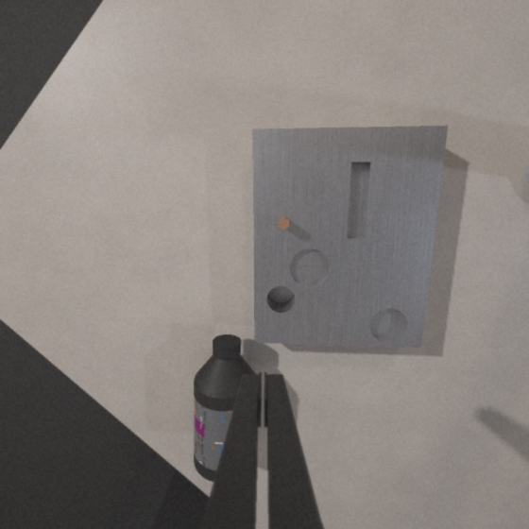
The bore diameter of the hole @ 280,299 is 27 mm.
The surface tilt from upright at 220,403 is 87 deg.
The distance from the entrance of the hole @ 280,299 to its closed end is 29 mm.
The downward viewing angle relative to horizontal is 78 deg.
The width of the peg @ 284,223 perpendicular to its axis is 9 mm.
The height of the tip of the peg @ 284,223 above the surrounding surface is 20 mm.
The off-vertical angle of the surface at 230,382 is 49 deg.
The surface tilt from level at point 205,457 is 24 deg.
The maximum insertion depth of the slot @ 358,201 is 11 mm.
